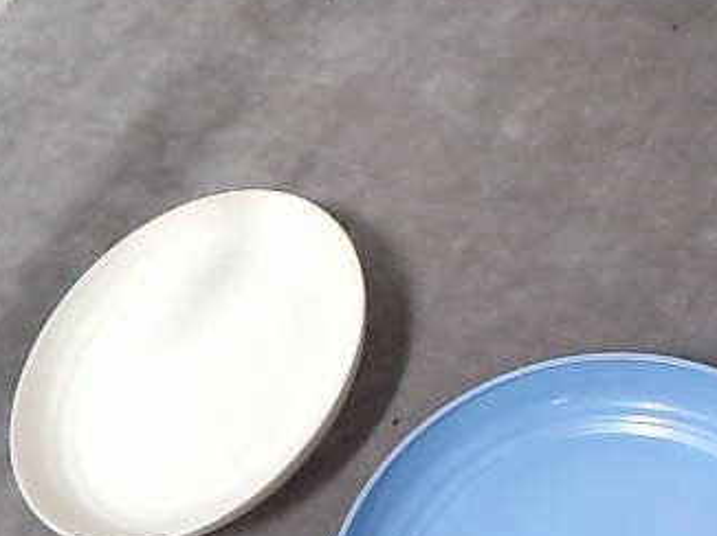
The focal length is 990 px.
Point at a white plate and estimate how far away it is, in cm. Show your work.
Location: (190, 367)
Opposite edges: (42, 518), (336, 225)
Size in pixels = √((336 − 42)² + (518 − 225)²) = 415 px
Physical size ≈ 19.5 cm
Depth = focal length × physical size ÷ size in pixels = 990 × 19.5 ÷ 415 = 46.5 cm
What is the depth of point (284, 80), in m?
0.603
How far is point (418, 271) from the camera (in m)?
0.475
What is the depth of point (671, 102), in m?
0.461
